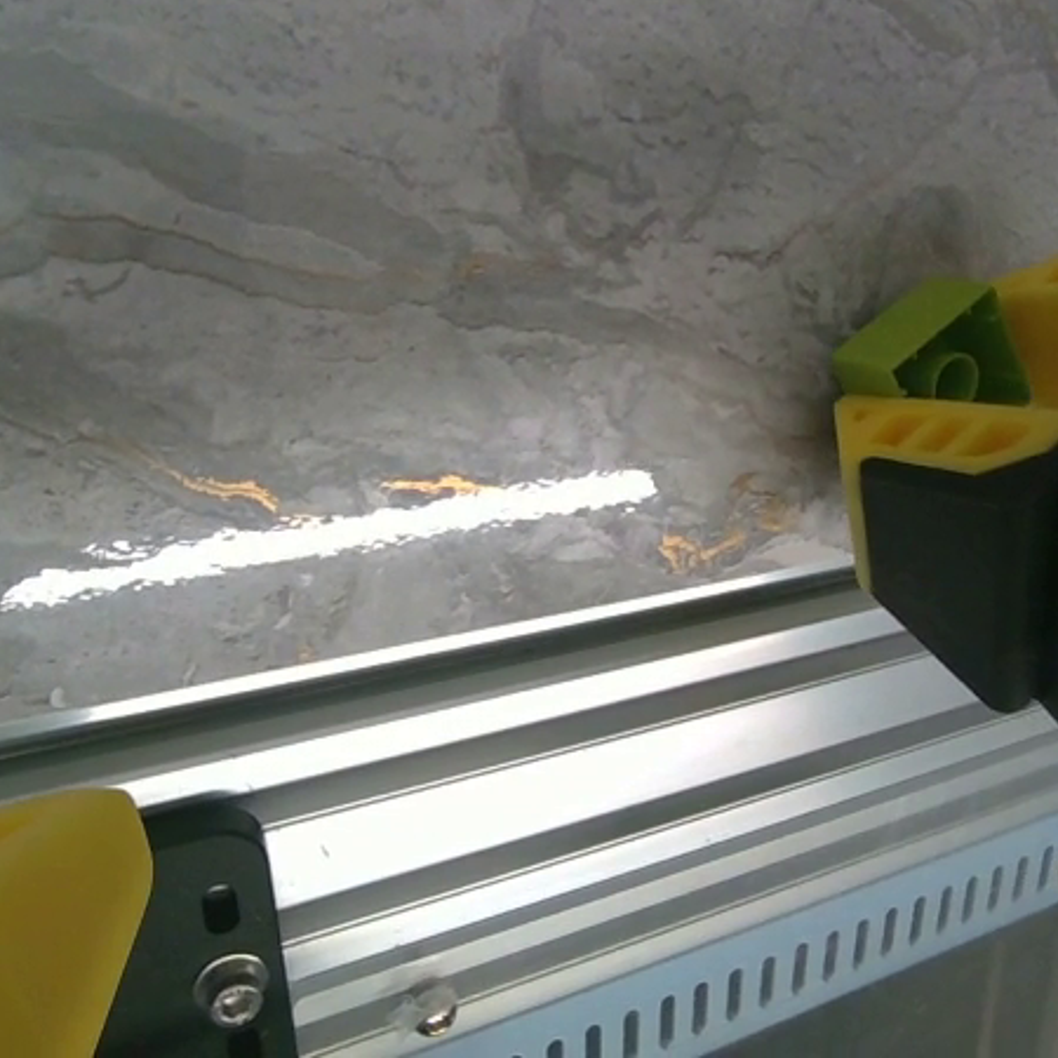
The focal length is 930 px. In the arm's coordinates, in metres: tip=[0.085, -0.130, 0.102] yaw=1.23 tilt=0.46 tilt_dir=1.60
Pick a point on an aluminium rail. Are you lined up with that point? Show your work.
Aluminium rail: at (603, 718)
Where the gripper would land: (392, 546)
Gap right in the picture ≈ 0.045 m
Gap up in the picture ≈ -0.050 m
Picture right, in the arm's axes = (cos(yaw), sin(yaw)) = (cos(1.23), sin(1.23)) = (0.334, 0.942)
Picture up, in the arm's axes = (-sin(yaw), cos(yaw)) = (-0.942, 0.334)
Move = gap right × picture right + gap up × picture up = 0.045 × (0.334, 0.942) + (-0.050) × (-0.942, 0.334) = (0.062, 0.026) m
New position = tip + move = (0.085, -0.130) + (0.062, 0.026) = (0.147, -0.104) m
Distance to move = √(0.062² + 0.026²) = 0.067 m
Lined up (within 0.02 m)? 0.067 ≥ 0.02, so no
